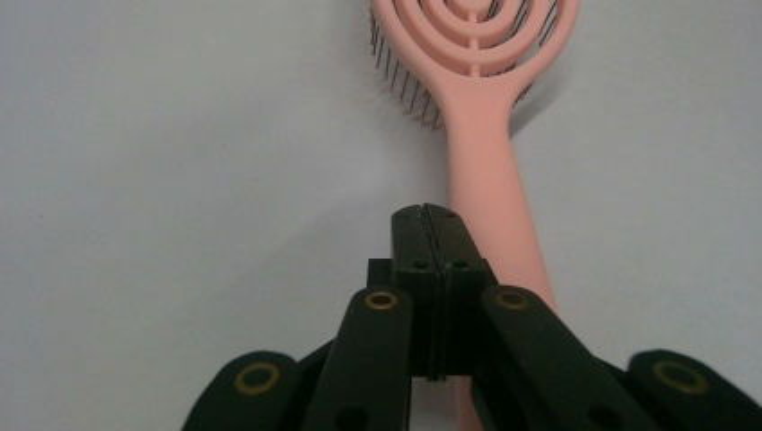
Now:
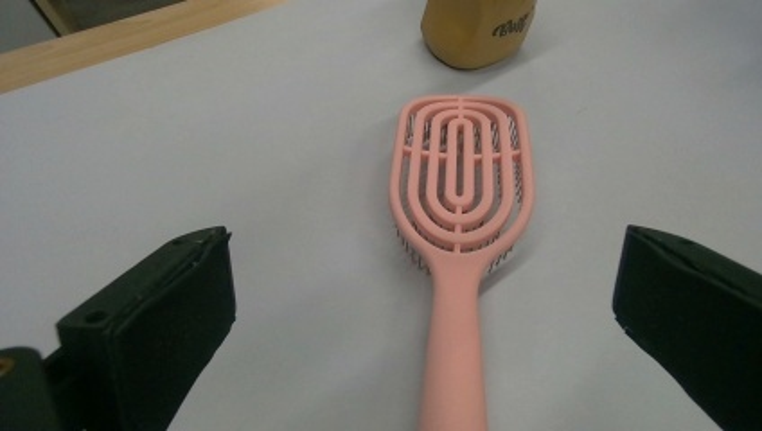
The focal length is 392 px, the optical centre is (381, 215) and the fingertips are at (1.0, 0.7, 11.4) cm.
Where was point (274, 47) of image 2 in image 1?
out of view
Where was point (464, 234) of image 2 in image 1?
[483, 51]
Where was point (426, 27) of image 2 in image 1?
out of view
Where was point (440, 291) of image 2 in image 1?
[459, 127]
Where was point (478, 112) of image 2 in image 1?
out of view
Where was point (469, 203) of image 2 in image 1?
[486, 9]
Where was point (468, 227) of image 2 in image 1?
[487, 42]
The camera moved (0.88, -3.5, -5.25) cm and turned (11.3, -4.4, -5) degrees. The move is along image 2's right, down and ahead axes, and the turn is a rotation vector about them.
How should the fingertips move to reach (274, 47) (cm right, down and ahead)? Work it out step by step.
In image 1: out of view, so can't triangulate
Depth ≈ 31.8 cm
Right of the camera ≈ -8.8 cm
Down from the camera ≈ -13.8 cm
From the fingertips = (right, down, depth) - fingertips = (-8.8, -13.8, 31.8) - (1.0, 0.7, 11.4) = (-9.8, -14.5, 20.4) cm
Between the fingers? no
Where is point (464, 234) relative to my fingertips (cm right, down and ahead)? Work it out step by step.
In image 1: (483, 51)
Lens distortion: small
Corrected for the turn = (483, 51) rotated by (-11.3, 4.4, 5) degrees = (519, 143)
Parallax in y = 143 - 234 = -91 px
Pixels from centre = 143 - 215 = -72 px
Depth = (focal length × move down - pixels from centre × move ahead) / parallax = (392 × (-3.5) - (-72) × (-5.25)) / (-91) = (-1372 - 378) / (-91) = -1750 / (-91) = 19.2 cm
Right of the camera = (x - centre x) × depth / focal length = (464 - 381) × 19.2 / 392 = 4.1 cm
Down from the camera = (y - centre y) × depth / focal length = (234 - 215) × 19.2 / 392 = 0.9 cm
From the fingertips = (right, down, depth) - fingertips = (4.1, 0.9, 19.2) - (1.0, 0.7, 11.4) = (3.1, 0.2, 7.8) cm
Between the fingers? no
